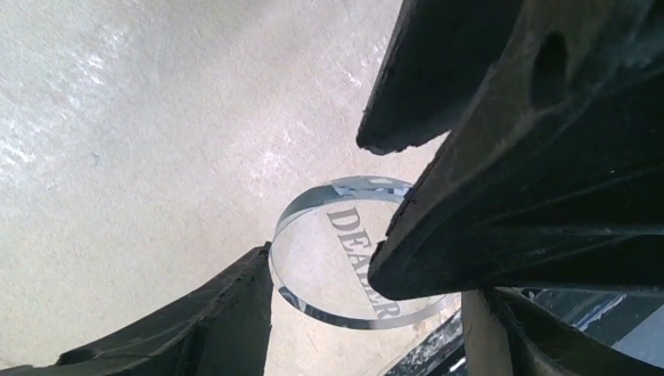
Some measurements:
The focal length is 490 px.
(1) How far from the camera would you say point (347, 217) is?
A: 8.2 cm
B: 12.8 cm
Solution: B
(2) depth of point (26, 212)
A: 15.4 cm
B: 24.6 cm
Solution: B
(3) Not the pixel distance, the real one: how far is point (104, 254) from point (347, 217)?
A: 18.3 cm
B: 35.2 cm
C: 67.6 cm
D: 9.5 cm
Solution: A
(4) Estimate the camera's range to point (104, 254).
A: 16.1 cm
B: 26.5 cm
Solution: B
